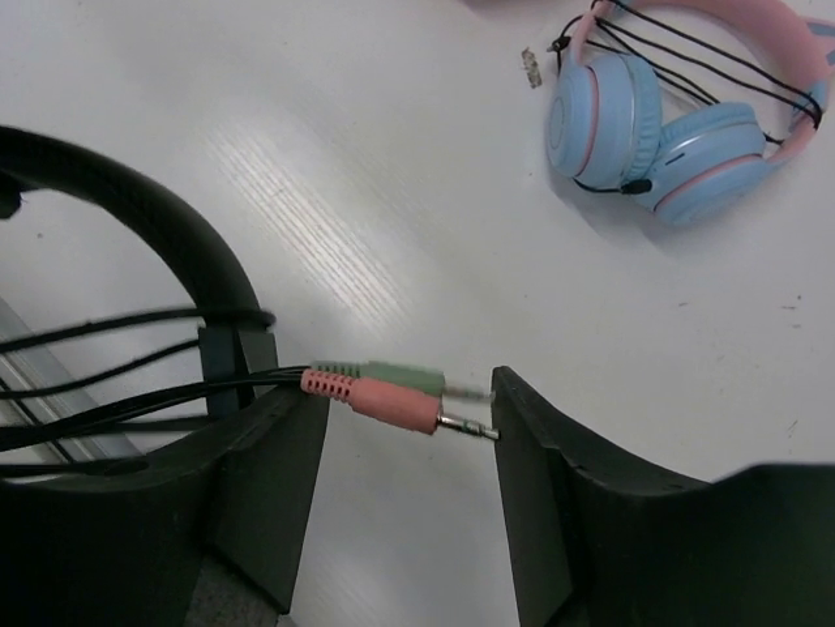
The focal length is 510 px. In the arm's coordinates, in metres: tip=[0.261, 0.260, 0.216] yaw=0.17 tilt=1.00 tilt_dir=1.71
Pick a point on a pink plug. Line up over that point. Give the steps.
Pink plug: pixel (341, 388)
Where the gripper would land: (408, 375)
Error right in the picture: about -0.017 m
Error up in the picture: about -0.003 m
Picture right, in the arm's axes = (cos(yaw), sin(yaw)) = (cos(0.17), sin(0.17)) = (0.986, 0.169)
Picture up, in the arm's axes = (-sin(yaw), cos(yaw)) = (-0.169, 0.986)
Move = error right * picture right + error up * picture up = -0.017 * (0.986, 0.169) + (-0.003) * (-0.169, 0.986) = (-0.016, -0.006) m
Goal = tip + move = (0.261, 0.260) + (-0.016, -0.006) = (0.245, 0.254) m
Length of the move = sqrt((-0.016)^2 + (-0.006)^2) = 0.017 m
Lined up to begin with (within 0.02 m)? 0.017 < 0.02, so yes
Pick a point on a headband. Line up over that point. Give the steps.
Headband: pixel (799, 45)
Where the gripper would land: (408, 375)
Error right in the picture: about 0.274 m
Error up in the picture: about 0.234 m
Picture right, in the arm's axes = (cos(yaw), sin(yaw)) = (cos(0.17), sin(0.17)) = (0.986, 0.169)
Picture up, in the arm's axes = (-sin(yaw), cos(yaw)) = (-0.169, 0.986)
Move = error right * picture right + error up * picture up = 0.274 * (0.986, 0.169) + 0.234 * (-0.169, 0.986) = (0.231, 0.277) m
Goal = tip + move = (0.261, 0.260) + (0.231, 0.277) = (0.492, 0.537) m
Length of the move = sqrt(0.231^2 + 0.277^2) = 0.361 m
Lined up to begin with (within 0.02 m)? 0.361 >= 0.02, so no
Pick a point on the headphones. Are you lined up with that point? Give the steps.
Headphones: pixel (688, 166)
Where the gripper would land: (408, 375)
Error right in the picture: about 0.165 m
Error up in the picture: about 0.125 m
Picture right, in the arm's axes = (cos(yaw), sin(yaw)) = (cos(0.17), sin(0.17)) = (0.986, 0.169)
Picture up, in the arm's axes = (-sin(yaw), cos(yaw)) = (-0.169, 0.986)
Move = error right * picture right + error up * picture up = 0.165 * (0.986, 0.169) + 0.125 * (-0.169, 0.986) = (0.142, 0.151) m
Goal = tip + move = (0.261, 0.260) + (0.142, 0.151) = (0.403, 0.411) m
Length of the move = sqrt(0.142^2 + 0.151^2) = 0.207 m
Lined up (within 0.02 m)? 0.207 >= 0.02, so no
